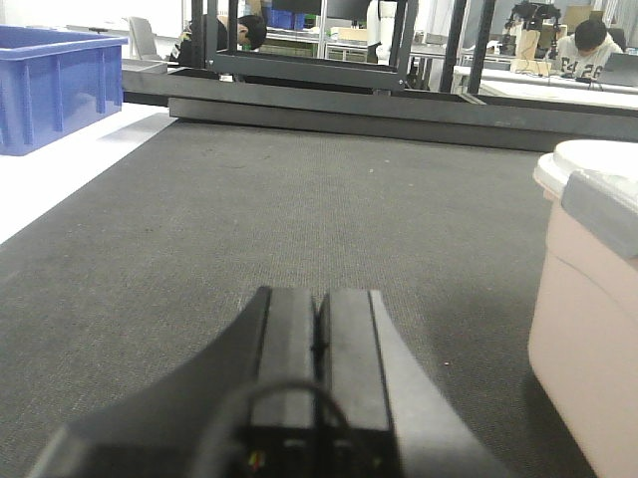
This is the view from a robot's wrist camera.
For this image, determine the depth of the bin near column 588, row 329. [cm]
approximately 24.9 cm

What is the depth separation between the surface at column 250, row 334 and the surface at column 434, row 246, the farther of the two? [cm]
approximately 42.2 cm

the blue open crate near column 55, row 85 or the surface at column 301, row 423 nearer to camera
the surface at column 301, row 423

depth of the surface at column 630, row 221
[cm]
approximately 19.6 cm

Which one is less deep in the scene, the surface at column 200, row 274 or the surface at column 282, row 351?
the surface at column 282, row 351

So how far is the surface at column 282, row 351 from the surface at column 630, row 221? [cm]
approximately 17.4 cm

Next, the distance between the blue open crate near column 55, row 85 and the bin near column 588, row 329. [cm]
approximately 80.0 cm

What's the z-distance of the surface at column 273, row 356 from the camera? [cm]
approximately 8.4 cm

